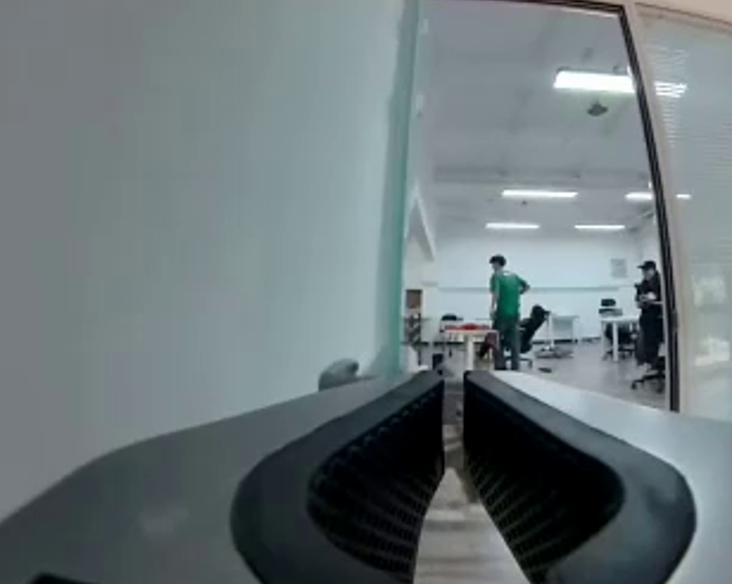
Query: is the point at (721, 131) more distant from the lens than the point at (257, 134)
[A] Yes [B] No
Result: [A]
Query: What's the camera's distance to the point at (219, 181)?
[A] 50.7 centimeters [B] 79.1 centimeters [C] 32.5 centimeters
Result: [C]
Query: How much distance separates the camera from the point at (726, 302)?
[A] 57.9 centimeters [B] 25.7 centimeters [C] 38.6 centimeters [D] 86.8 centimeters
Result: [D]
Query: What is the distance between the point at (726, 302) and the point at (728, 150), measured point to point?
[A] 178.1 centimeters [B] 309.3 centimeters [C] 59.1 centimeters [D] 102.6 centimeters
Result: [C]
